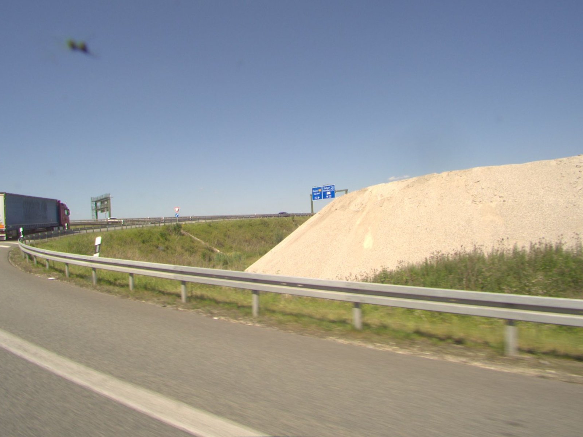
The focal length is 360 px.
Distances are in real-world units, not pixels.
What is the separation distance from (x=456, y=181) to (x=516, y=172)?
4.50m

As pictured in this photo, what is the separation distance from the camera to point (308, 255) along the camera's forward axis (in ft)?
109

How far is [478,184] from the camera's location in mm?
31606

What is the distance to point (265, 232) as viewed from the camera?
79.2 metres

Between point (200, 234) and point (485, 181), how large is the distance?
46876mm

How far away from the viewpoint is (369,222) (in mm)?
33298

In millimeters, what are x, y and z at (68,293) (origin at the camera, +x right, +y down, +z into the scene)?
(-5441, 1762, 8415)

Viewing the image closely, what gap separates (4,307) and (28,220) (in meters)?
33.3

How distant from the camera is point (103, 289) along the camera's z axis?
8987mm

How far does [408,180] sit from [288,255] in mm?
14099

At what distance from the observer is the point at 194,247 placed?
55405 millimetres

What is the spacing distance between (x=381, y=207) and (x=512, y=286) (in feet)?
73.9

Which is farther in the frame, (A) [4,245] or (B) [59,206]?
(B) [59,206]

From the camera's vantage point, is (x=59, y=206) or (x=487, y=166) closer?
(x=487, y=166)

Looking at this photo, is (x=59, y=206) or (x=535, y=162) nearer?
(x=535, y=162)

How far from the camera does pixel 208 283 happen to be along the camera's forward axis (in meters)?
7.06

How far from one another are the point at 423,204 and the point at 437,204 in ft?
3.88

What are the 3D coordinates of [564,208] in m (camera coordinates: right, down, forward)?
(18.90, -0.64, 25.99)

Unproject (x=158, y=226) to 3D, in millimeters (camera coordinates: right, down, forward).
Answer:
(-22766, 1356, 60007)

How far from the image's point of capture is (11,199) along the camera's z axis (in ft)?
98.9

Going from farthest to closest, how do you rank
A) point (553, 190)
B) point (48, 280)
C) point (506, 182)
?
1. point (506, 182)
2. point (553, 190)
3. point (48, 280)

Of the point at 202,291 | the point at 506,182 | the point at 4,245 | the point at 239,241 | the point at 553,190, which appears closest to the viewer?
the point at 202,291

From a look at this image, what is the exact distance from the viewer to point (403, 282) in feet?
47.4
